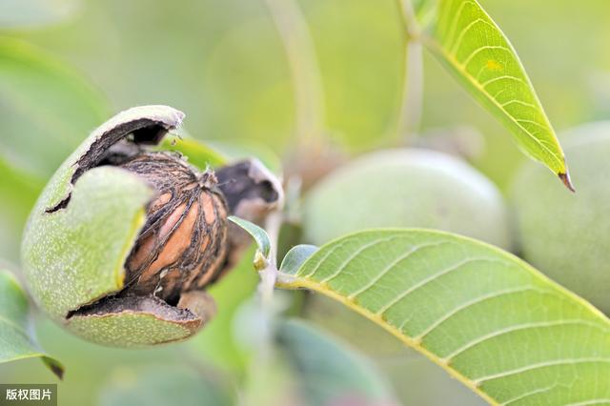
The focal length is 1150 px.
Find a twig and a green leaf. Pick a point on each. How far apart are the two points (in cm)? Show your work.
Twig: pixel (271, 260), depth ≈ 23.2 cm
Green leaf: pixel (254, 234), depth ≈ 22.5 cm
Difference across the image ≈ 0.6 cm
Depth difference = 23.2 - 22.5 = 0.7 cm
Total distance = √(difference across the image² + depth difference²) = √(0.6² + 0.7²) = 0.9 cm
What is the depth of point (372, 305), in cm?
23.4
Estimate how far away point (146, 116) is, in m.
0.24
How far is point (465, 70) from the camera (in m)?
0.25
